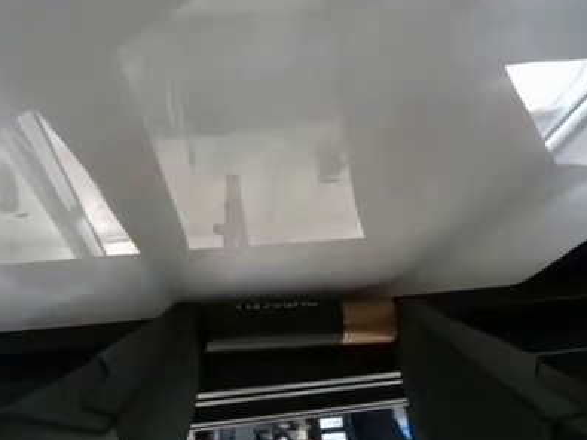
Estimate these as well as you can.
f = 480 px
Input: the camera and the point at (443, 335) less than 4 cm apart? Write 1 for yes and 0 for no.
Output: 0
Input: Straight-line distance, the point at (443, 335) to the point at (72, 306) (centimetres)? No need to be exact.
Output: Somewhere around 7 cm.
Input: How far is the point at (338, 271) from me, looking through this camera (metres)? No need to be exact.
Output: It's about 0.10 m away.
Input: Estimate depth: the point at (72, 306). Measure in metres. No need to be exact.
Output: 0.10 m.
